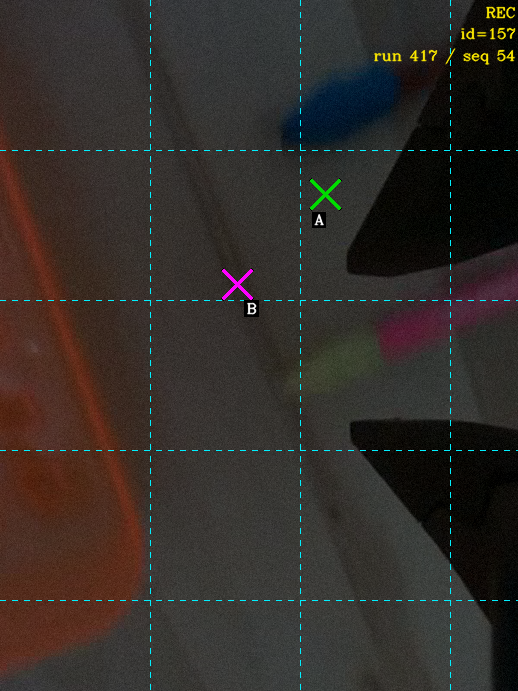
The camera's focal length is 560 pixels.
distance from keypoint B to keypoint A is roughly 0.03 metres
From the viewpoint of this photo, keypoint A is 0.13 metres away.
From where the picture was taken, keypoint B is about 0.13 metres away.
